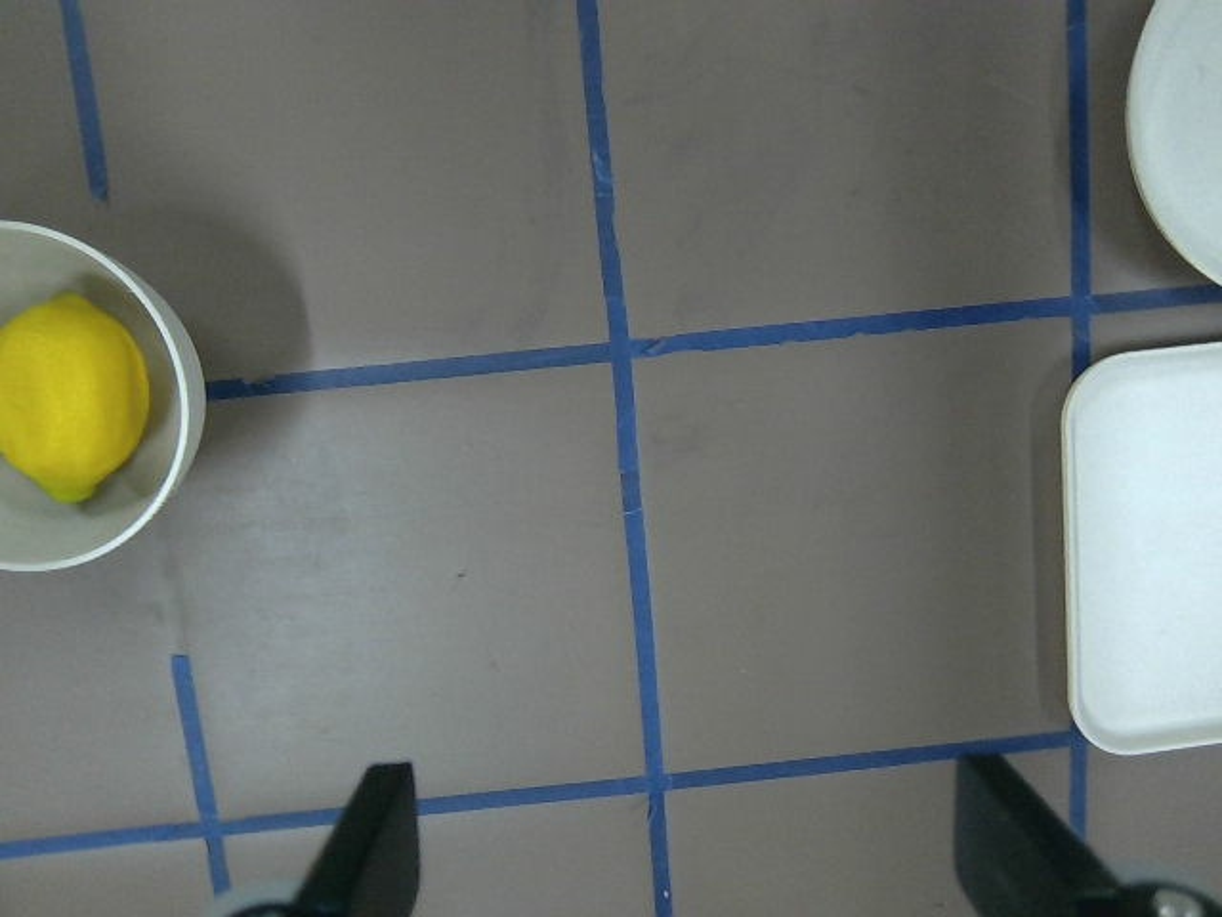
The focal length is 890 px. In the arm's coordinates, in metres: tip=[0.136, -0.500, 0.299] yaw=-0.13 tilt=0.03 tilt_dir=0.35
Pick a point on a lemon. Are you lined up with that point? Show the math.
Lemon: at (73, 377)
Where the gripper would land: (622, 514)
Gap right in the picture ~ -0.241 m
Gap up in the picture ~ 0.077 m
Picture right, in the arm's axes = (cos(yaw), sin(yaw)) = (cos(-0.13), sin(-0.13)) = (0.992, -0.130)
Picture up, in the arm's axes = (-sin(yaw), cos(yaw)) = (0.130, 0.992)
Move = gap right * picture right + gap up * picture up = -0.241 * (0.992, -0.130) + 0.077 * (0.130, 0.992) = (-0.229, 0.108) m
Goal = tip + move = (0.136, -0.500) + (-0.229, 0.108) = (-0.093, -0.392) m
Distance to move = sqrt((-0.229)**2 + 0.108**2) = 0.253 m
Lined up (within 0.02 m)? 0.253 >= 0.02, so no
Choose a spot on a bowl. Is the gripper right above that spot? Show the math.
Bowl: at (44, 262)
Where the gripper would land: (622, 514)
Gap right in the picture ~ -0.270 m
Gap up in the picture ~ 0.131 m
Picture right, in the arm's axes = (cos(yaw), sin(yaw)) = (cos(-0.13), sin(-0.13)) = (0.992, -0.130)
Picture up, in the arm's axes = (-sin(yaw), cos(yaw)) = (0.130, 0.992)
Move = gap right * picture right + gap up * picture up = -0.270 * (0.992, -0.130) + 0.131 * (0.130, 0.992) = (-0.251, 0.165) m
Goal = tip + move = (0.136, -0.500) + (-0.251, 0.165) = (-0.115, -0.335) m
Distance to move = sqrt((-0.251)**2 + 0.165**2) = 0.300 m
Lined up (within 0.02 m)? 0.300 >= 0.02, so no
